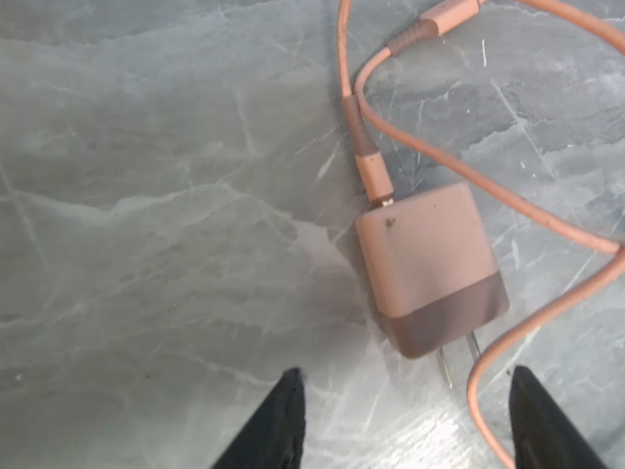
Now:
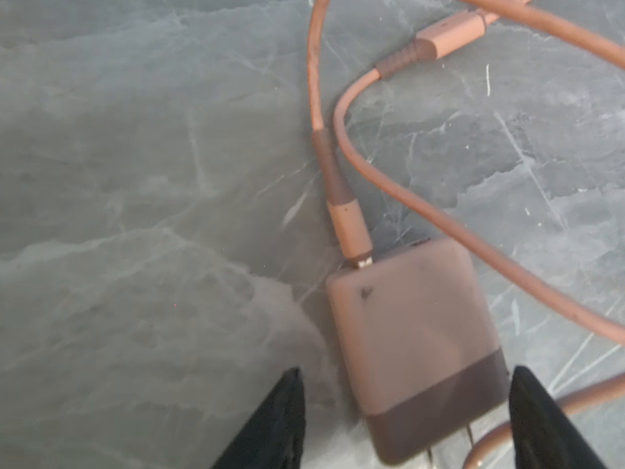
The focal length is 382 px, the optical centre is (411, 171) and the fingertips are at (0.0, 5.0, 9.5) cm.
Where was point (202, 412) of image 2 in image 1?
[262, 328]
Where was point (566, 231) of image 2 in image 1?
[557, 181]
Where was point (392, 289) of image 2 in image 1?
[411, 220]
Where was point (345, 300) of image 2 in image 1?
[373, 229]
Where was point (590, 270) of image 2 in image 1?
[579, 214]
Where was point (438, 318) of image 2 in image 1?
[449, 245]
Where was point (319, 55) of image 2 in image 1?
[345, 35]
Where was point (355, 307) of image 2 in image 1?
[381, 233]
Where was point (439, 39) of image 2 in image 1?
[440, 19]
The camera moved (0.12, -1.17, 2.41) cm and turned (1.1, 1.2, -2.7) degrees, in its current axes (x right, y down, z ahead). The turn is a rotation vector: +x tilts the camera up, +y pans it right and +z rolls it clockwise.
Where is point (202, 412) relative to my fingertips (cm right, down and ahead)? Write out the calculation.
Match in image 1: (262, 328)
Lens distortion: small
Without the rotation = (262, 328) rotated by (-1.1, -1.2, 2.7) degrees = (244, 331)
Parallax in y = 331 - 412 = -81 px
Pixels from centre = 331 - 171 = 160 px
Depth = (focal length * move down - pixels from centre * move ahead) / parallax = (382 * (-1.17) - 160 * 2.41) / (-81) = (-446.94 - 385.6) / (-81) = -832.54 / (-81) = 10.3 cm
Right of the camera: about -5.6 cm
Down from the camera: about 6.1 cm
Offset = (right, down, depth) - fingertips = (-5.6, 6.1, 10.3) - (0.0, 5.0, 9.5) = (-5.6, 1.1, 0.8) cm
Between the fingers? no
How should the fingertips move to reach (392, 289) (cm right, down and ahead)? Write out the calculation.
Match in image 1: (411, 220)
Lens distortion: small
Without the rotation = (411, 220) rotated by (-1.1, -1.2, 2.7) degrees = (401, 227)
Parallax in y = 227 - 289 = -62 px
Pixels from centre = 227 - 171 = 56 px
Depth = (focal length * move down - pixels from centre * move ahead) / parallax = (382 * (-1.17) - 56 * 2.41) / (-62) = (-446.94 - 134.96) / (-62) = -581.9 / (-62) = 9.4 cm
Right of the camera: about -0.5 cm
Down from the camera: about 2.7 cm
Offset = (right, down, depth) - fingertips = (-0.5, 2.7, 9.4) - (0.0, 5.0, 9.5) = (-0.5, -2.3, -0.1) cm
Between the fingers? no
